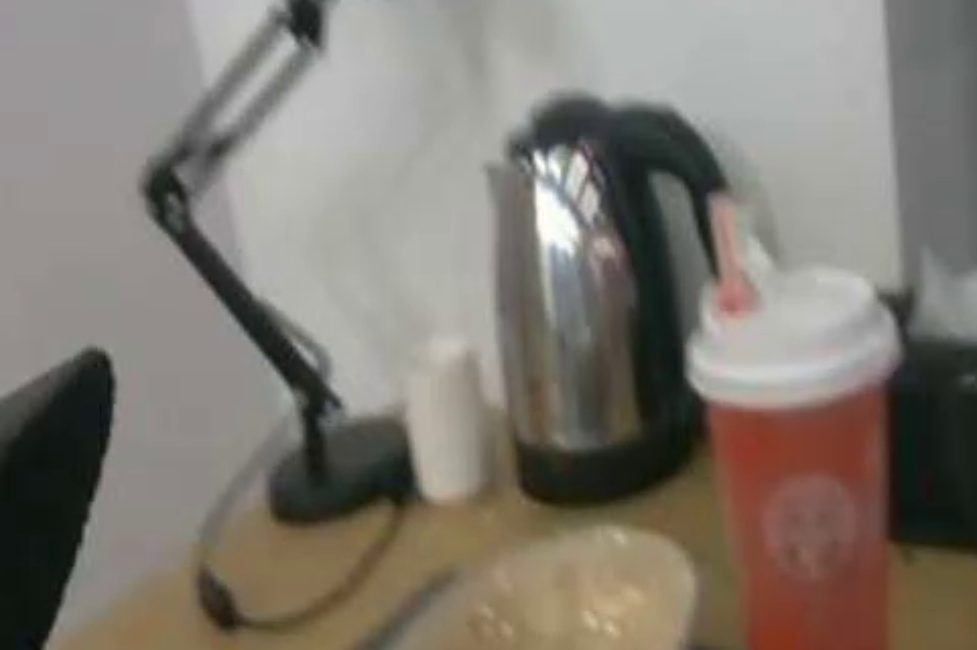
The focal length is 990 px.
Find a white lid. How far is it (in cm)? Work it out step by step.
Pixel: (815, 340)
Edge pixels: (701, 310), (890, 373)
Span in pixels = sqrt((890 - 701)^2 + (373 - 310)^2) = 199 px
Physical span: about 8.3 cm
Depth = focal length * physical span / span in pixels = 990 * 8.3 / 199 = 41.3 cm
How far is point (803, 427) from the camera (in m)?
0.410
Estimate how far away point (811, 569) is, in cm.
43.1
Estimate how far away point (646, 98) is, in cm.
82.7
